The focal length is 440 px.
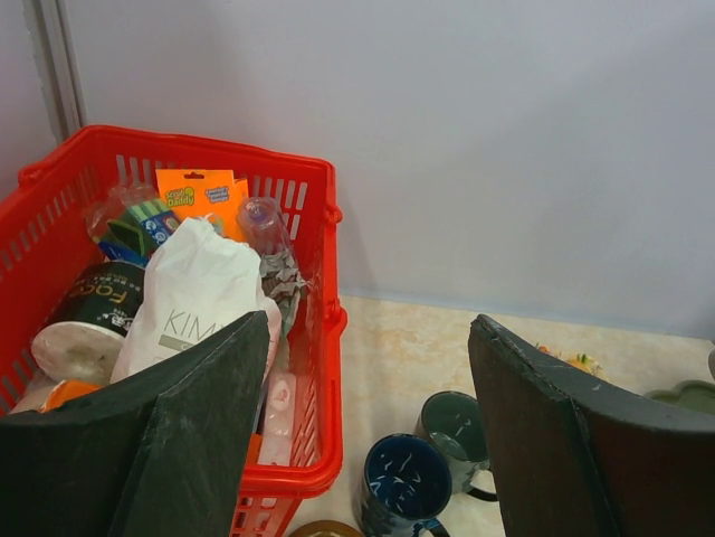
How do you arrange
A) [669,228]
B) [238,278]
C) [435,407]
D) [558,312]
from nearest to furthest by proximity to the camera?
[238,278] < [435,407] < [669,228] < [558,312]

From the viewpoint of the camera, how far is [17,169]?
48.6 cm

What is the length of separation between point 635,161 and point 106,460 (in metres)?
0.75

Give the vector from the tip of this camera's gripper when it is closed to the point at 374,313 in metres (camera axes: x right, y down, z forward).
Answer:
(0.018, 0.055, 0.581)

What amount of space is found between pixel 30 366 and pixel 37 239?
13.0cm

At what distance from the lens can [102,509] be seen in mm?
63

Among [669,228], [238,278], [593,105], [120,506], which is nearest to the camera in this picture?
[120,506]

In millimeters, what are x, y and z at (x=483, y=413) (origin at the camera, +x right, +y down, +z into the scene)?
(36, 43, 130)

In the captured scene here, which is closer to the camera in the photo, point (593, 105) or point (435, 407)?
point (435, 407)

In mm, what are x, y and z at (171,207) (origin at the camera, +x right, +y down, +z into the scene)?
(-239, -77, 542)

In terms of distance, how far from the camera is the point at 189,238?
1.300 feet

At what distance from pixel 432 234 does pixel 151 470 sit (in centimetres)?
65.3

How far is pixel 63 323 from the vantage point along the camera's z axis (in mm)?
392

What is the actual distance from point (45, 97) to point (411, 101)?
0.45 m

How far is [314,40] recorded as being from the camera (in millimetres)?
523

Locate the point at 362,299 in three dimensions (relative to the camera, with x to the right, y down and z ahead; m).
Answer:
(-0.001, 0.052, 0.753)

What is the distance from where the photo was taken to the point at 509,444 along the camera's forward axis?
105mm

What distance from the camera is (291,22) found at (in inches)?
20.08

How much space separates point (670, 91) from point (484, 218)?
0.29 metres

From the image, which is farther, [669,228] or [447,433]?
[669,228]

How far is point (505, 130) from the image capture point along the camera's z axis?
60.1cm

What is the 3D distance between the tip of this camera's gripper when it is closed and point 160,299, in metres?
0.27

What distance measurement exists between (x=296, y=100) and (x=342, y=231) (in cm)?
21.0

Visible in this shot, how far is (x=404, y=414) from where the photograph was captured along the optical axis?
1.918 feet

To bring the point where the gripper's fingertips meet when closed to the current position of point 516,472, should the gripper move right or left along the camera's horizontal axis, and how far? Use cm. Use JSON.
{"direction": "right", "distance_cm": 3.4}

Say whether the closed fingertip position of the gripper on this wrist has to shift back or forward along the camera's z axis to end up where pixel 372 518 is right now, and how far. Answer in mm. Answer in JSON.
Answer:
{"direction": "forward", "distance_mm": 273}

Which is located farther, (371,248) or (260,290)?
(371,248)
